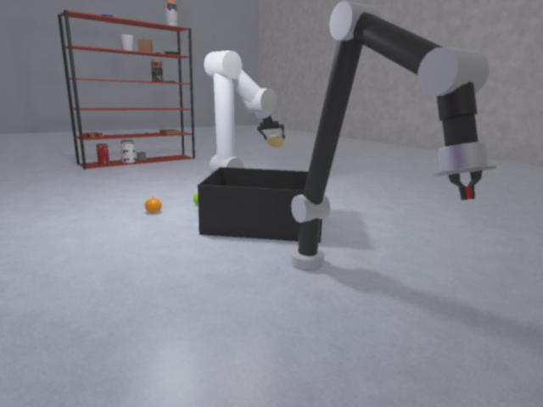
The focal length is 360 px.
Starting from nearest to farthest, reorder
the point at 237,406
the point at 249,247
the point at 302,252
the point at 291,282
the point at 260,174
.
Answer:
the point at 237,406, the point at 291,282, the point at 302,252, the point at 249,247, the point at 260,174

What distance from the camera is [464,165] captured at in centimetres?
54.5

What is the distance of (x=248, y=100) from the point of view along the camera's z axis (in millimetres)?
1556

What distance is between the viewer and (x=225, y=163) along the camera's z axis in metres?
1.548

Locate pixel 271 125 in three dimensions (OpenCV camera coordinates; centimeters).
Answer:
(-0.2, -36.9, 170.2)

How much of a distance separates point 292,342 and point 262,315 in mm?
102

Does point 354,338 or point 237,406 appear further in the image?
point 354,338

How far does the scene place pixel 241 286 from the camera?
888 mm

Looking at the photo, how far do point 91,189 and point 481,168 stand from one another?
161.4 cm

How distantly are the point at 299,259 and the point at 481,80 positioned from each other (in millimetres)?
591

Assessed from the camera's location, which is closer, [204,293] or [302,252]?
[204,293]

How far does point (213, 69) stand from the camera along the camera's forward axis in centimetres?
145.2

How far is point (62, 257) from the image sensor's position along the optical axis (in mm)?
1007

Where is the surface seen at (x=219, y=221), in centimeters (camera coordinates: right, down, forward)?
(-16.9, 5.9, 117.3)

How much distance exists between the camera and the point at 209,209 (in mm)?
1164

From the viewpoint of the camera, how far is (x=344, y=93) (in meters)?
0.795

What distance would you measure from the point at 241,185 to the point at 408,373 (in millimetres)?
960

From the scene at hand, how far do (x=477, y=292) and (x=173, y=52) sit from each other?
2143 millimetres

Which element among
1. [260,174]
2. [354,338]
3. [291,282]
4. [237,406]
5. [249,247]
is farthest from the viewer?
[260,174]

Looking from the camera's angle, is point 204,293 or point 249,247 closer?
point 204,293

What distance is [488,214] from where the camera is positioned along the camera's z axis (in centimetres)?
151.0

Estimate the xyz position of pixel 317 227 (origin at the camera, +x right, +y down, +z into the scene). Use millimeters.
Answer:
(124, 65, 967)

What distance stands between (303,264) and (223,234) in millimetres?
330
